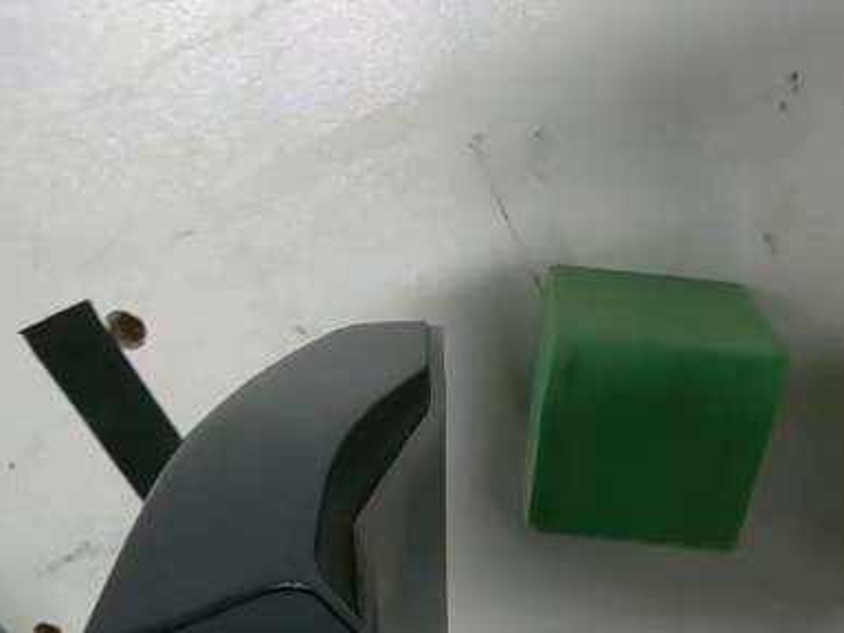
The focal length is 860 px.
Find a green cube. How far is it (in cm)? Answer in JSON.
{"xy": [662, 372], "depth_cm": 14.6}
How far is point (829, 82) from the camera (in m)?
0.158
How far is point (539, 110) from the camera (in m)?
0.166
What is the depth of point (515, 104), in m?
0.166
